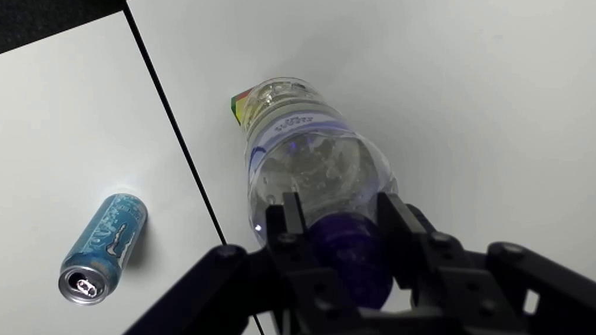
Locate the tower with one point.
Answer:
(239, 105)

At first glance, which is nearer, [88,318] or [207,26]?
[207,26]

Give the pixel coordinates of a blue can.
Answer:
[107,244]

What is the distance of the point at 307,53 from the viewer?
51.7cm

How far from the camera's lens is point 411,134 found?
0.583 meters

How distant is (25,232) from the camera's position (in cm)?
56.5

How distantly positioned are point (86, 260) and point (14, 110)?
0.238 m

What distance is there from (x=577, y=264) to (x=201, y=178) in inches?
25.06

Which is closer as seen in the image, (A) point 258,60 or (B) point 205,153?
(A) point 258,60

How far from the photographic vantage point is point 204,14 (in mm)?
482

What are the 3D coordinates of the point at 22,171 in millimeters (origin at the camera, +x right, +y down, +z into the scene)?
(-383, 6, 528)

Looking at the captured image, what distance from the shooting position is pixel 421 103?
0.566 metres

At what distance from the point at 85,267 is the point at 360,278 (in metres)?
0.375

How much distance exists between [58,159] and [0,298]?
0.277 m

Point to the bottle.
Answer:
(317,160)

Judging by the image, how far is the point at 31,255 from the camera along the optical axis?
1.909 feet

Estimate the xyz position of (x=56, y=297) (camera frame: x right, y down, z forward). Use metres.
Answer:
(-0.390, 0.210, 0.617)

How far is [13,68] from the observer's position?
18.73 inches

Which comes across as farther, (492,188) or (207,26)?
(492,188)

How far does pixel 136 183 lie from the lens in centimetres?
55.7
